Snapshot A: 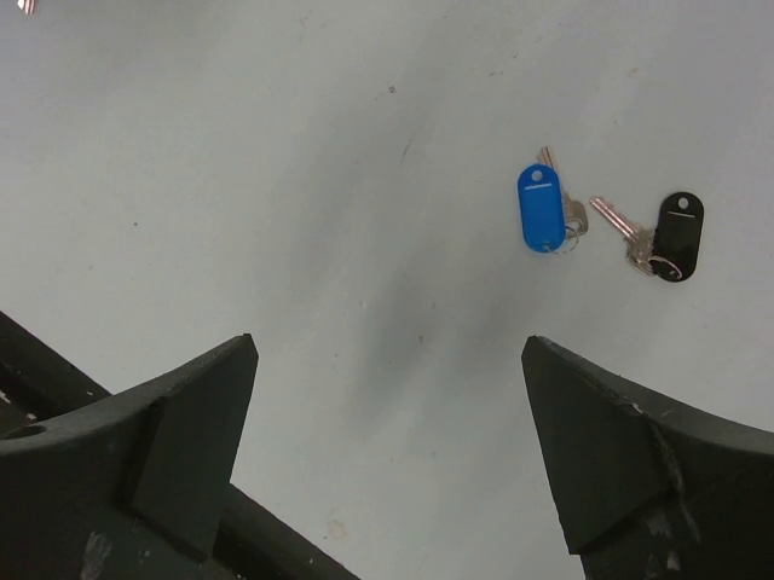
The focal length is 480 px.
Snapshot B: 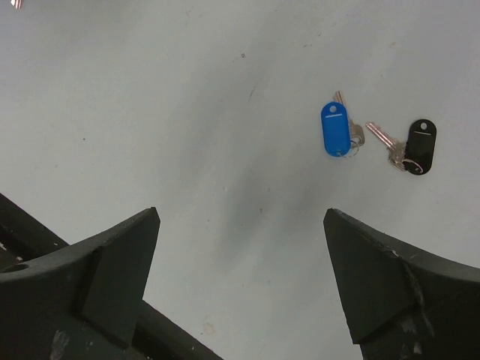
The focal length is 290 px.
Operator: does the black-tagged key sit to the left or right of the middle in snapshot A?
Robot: right
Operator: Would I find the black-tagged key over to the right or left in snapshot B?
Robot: right
